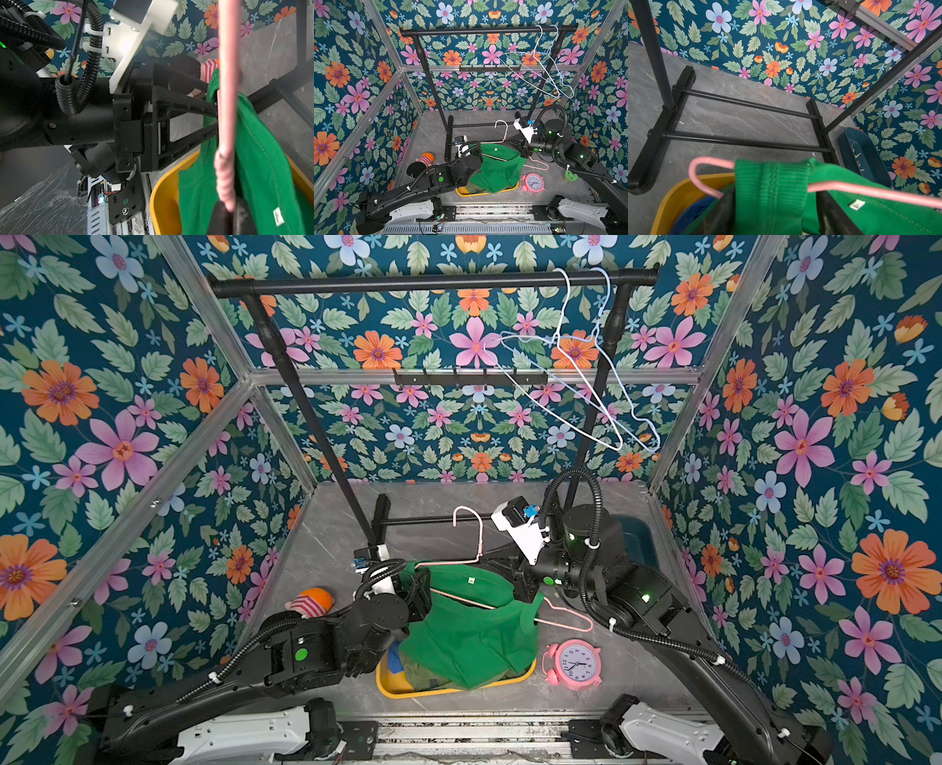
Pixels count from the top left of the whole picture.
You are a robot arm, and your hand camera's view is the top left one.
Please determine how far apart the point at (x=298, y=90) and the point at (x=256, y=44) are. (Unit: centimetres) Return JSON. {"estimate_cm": 23.1}
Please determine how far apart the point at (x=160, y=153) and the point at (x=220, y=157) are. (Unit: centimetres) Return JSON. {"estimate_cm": 15.0}
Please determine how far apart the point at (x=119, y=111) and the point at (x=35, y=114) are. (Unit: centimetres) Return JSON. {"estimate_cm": 6.4}
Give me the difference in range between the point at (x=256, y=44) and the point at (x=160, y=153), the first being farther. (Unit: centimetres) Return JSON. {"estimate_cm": 48.7}
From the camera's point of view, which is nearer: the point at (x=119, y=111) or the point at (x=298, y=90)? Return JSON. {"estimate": "point at (x=119, y=111)"}
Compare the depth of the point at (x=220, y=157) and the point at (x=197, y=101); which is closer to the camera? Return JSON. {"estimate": "point at (x=220, y=157)"}
